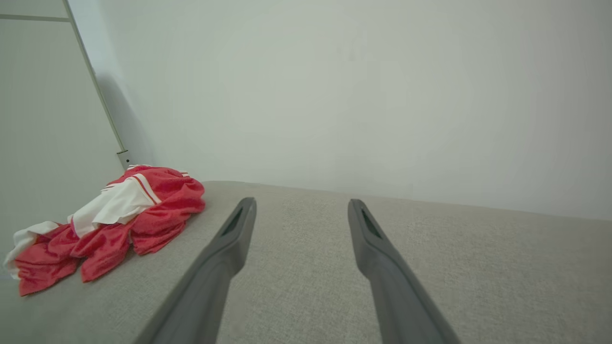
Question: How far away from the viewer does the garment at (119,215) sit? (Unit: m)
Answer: 0.318 m

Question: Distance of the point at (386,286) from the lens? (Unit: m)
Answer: 0.067 m

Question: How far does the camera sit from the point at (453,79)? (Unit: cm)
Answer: 45.9 cm

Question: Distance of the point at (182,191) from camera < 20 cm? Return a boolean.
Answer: false

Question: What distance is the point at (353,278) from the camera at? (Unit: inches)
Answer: 9.2 in

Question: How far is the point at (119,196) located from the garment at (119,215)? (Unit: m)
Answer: 0.030 m

